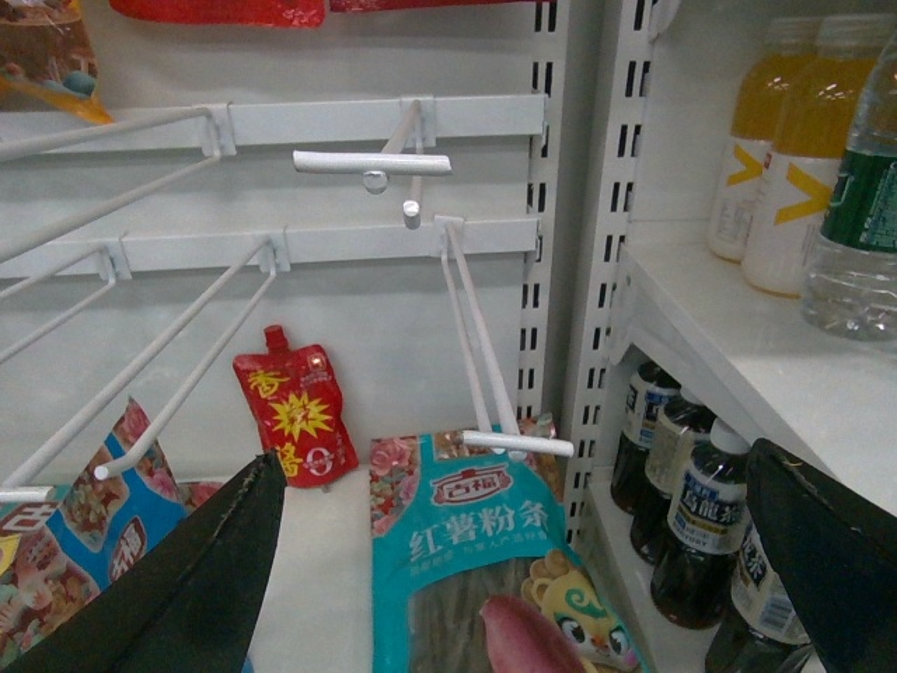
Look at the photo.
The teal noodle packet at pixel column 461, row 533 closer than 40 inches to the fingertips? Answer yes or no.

yes

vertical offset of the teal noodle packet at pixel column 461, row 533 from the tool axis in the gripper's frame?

12.2 inches down

